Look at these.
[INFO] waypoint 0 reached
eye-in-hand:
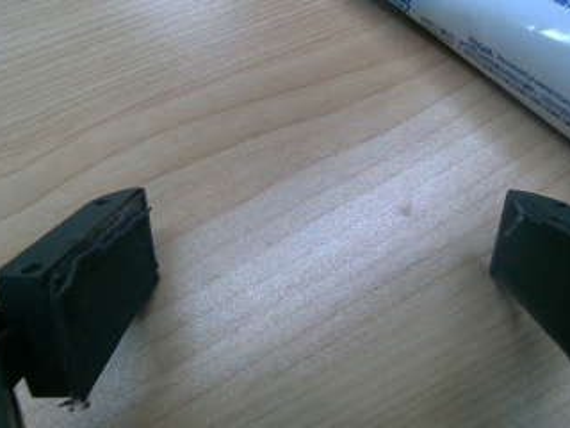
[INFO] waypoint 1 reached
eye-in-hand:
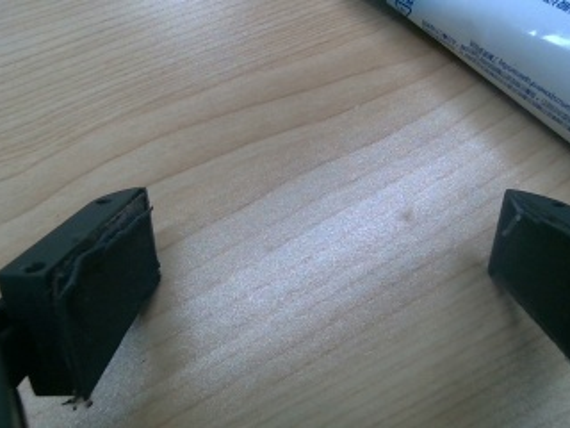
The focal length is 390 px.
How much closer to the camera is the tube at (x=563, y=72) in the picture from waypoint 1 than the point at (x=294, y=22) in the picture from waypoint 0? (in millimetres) 35 mm.
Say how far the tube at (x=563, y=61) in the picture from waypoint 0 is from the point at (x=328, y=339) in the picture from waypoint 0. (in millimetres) 98 mm.
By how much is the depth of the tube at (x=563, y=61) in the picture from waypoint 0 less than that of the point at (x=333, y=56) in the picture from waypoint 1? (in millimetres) 30 mm.
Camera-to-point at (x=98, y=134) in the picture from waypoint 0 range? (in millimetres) 119 mm.
